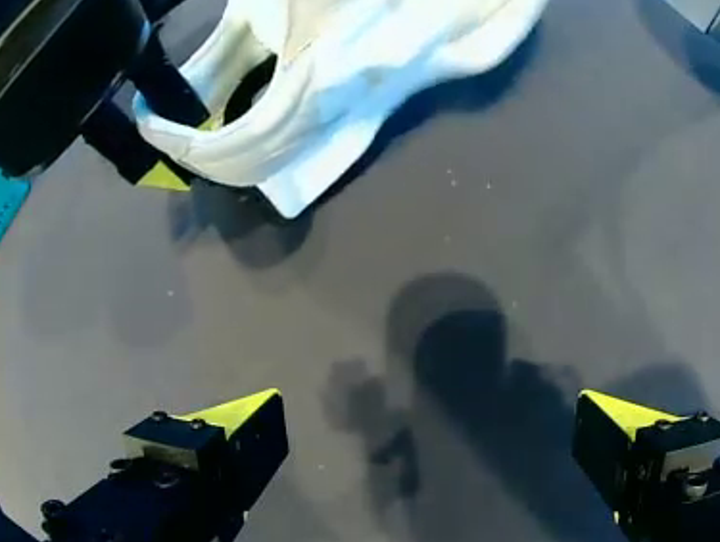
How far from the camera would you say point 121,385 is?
27.8cm

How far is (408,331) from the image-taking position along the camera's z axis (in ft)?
0.77

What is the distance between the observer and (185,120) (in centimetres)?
19.4

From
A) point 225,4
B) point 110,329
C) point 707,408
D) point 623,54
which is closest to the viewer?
point 707,408

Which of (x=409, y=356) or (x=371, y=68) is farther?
(x=409, y=356)

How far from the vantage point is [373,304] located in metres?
0.24

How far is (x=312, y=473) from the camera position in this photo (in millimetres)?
231

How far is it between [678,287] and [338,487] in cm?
24.7

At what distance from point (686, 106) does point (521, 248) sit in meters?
0.19

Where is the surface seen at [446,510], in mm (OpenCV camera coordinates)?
(45, 143, 208)

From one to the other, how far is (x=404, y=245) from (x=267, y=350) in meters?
0.11

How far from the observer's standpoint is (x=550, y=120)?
9.45 inches

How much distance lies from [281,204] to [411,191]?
3.25 inches

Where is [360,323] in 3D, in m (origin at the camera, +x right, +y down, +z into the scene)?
(0.000, 0.032, 0.243)

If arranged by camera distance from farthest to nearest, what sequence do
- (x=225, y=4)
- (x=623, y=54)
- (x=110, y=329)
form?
(x=225, y=4), (x=110, y=329), (x=623, y=54)

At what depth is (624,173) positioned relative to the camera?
22.0cm

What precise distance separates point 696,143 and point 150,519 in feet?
1.13

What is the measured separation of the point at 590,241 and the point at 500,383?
0.10m

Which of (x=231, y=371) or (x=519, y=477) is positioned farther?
(x=231, y=371)

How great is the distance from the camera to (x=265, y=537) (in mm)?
229

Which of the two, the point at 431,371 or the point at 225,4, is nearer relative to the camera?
the point at 431,371

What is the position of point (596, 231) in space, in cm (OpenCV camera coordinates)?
(14.4, -2.3, 21.8)

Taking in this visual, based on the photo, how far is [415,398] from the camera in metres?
0.23
